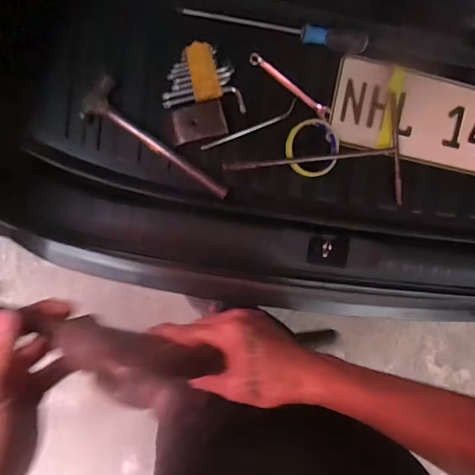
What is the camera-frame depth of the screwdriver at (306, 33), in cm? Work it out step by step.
Edge pixels: (178, 11), (369, 44)
Physical size parallel to the image plane ≈ 30.4 cm
Size in pixels = √((369 - 178)² + (44 - 11)²) = 194 px
Focal length ≈ 400 px
Depth = focal length × physical size / size in pixels = 400 × 30.4 / 194 = 62.7 cm
